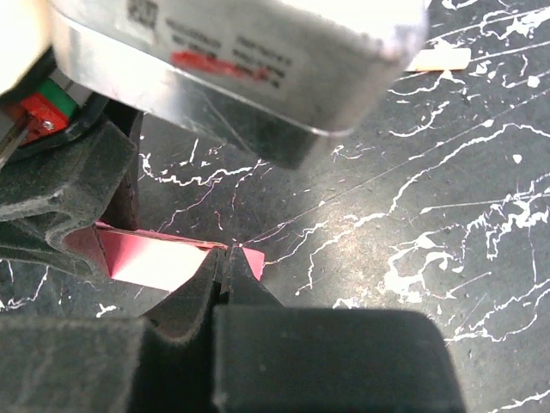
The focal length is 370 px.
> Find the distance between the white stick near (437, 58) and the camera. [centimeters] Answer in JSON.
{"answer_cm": 23.8}
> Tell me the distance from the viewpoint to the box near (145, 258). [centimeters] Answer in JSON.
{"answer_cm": 16.6}
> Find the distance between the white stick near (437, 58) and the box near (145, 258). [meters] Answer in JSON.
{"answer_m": 0.209}
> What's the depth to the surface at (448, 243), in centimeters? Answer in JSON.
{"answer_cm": 23.2}
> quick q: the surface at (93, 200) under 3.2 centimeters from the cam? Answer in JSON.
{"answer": false}
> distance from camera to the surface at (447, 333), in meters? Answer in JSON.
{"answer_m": 0.226}
